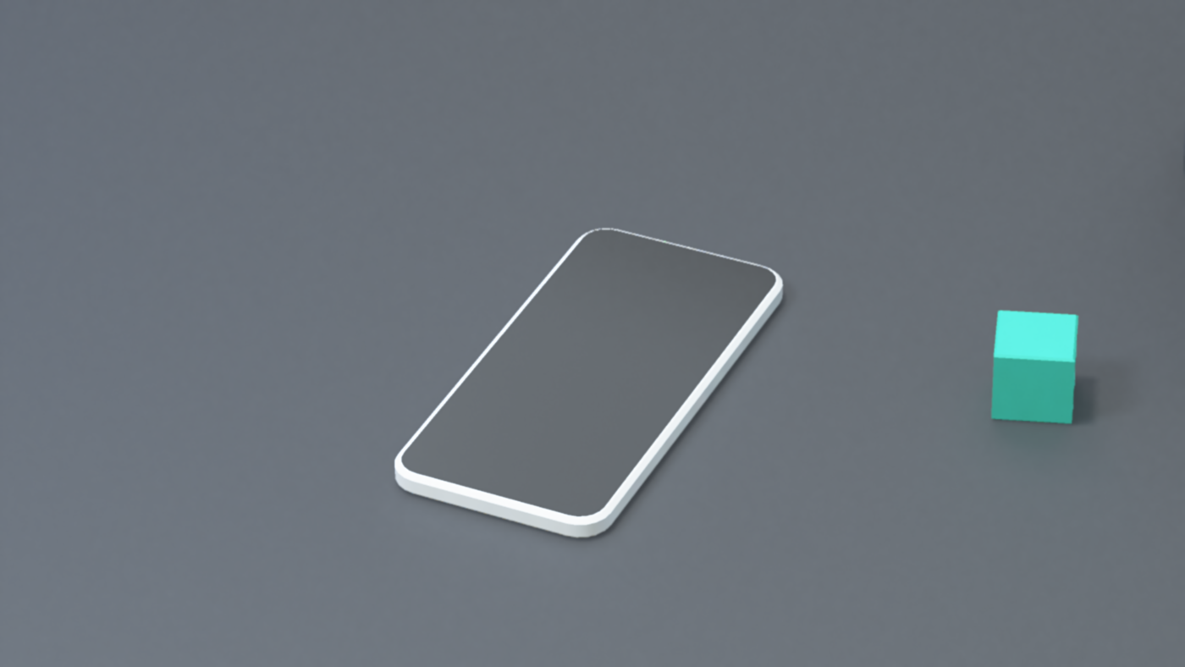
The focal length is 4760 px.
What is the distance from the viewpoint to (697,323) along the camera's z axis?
1616 mm

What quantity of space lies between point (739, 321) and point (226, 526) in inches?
7.73

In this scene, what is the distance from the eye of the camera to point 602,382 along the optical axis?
1589 mm

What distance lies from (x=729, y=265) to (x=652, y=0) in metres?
0.19

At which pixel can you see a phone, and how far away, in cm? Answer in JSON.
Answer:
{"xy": [589, 383], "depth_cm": 158.8}

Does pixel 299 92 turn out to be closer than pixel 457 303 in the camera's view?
No

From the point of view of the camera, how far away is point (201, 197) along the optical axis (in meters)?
1.70

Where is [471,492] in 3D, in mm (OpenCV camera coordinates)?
(-39, 51, 1541)

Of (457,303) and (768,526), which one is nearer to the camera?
(768,526)

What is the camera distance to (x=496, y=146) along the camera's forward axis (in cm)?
172.3

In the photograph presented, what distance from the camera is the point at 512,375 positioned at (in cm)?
159.3

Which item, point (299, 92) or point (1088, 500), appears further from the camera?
point (299, 92)

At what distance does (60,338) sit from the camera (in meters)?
1.63

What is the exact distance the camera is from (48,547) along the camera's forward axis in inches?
60.36

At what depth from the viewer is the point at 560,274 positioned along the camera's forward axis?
164.1 cm

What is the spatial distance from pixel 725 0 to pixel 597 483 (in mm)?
318

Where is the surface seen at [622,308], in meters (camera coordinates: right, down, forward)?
(0.010, -0.009, 1.624)

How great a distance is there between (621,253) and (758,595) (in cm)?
18.6
